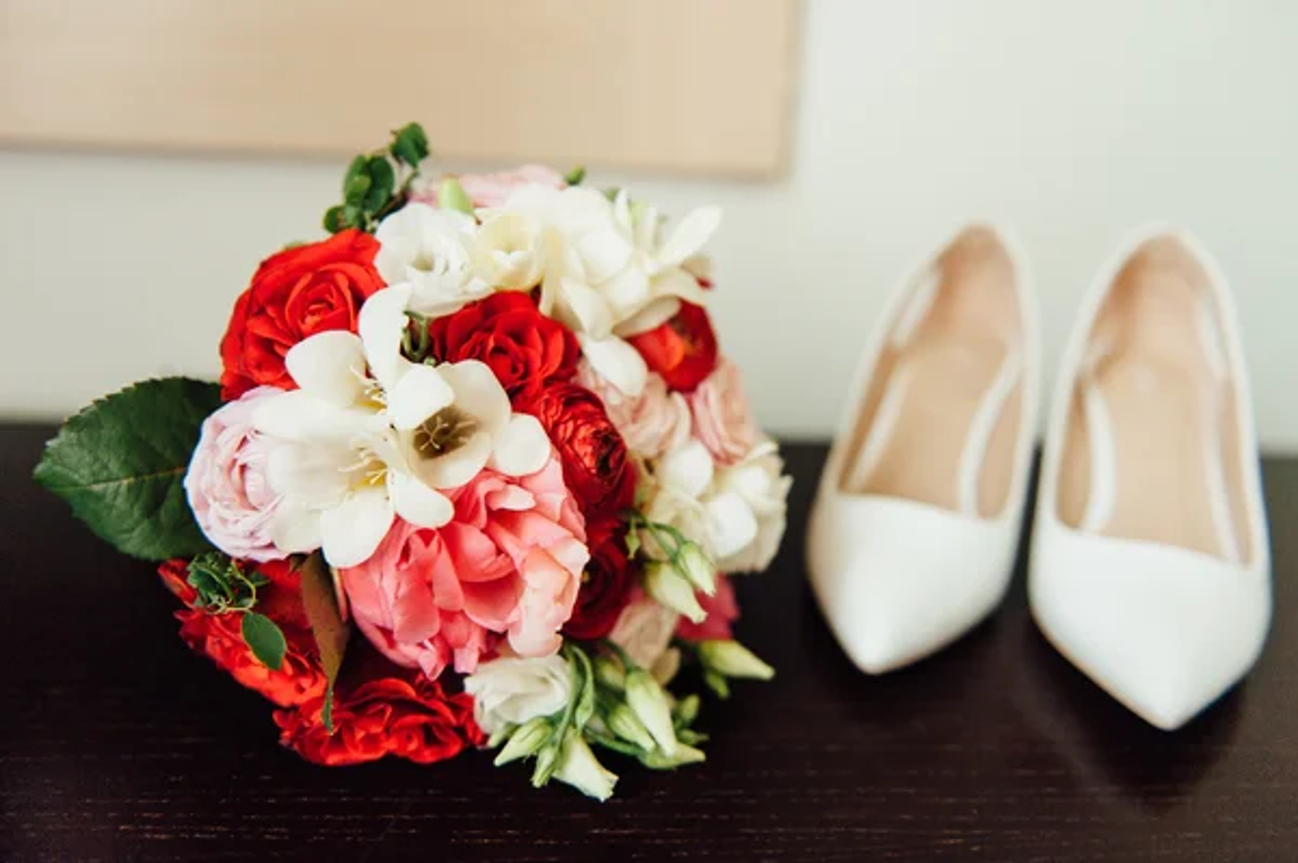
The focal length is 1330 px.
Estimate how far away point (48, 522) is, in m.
0.537
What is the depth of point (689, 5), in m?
0.544
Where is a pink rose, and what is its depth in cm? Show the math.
Location: (474, 576)
Edges: (366, 634), (580, 518)
Span in pixels = sqrt((580 - 366)^2 + (634 - 518)^2) = 243 px
Real span: about 6.9 cm
Depth = focal length * real span / span in pixels = 1330 * 6.9 / 243 = 37.8 cm
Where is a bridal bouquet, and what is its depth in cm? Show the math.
Location: (453, 476)
Edges: (37, 470), (784, 483)
Span in pixels = sqrt((784 - 37)^2 + (483 - 470)^2) = 747 px
Real span: about 22.6 cm
Depth = focal length * real span / span in pixels = 1330 * 22.6 / 747 = 40.2 cm
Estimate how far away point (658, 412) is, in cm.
42.3
